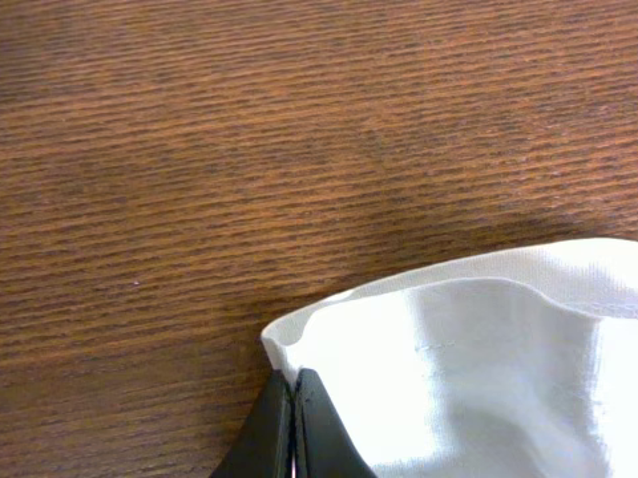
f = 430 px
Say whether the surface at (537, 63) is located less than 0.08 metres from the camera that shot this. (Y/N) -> N
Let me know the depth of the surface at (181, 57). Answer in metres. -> 0.115 metres
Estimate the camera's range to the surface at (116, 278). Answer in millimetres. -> 107 millimetres
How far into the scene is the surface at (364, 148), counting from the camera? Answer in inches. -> 4.5 inches
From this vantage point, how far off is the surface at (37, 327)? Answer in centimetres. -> 10.5 centimetres
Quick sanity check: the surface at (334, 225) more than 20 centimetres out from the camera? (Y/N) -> N
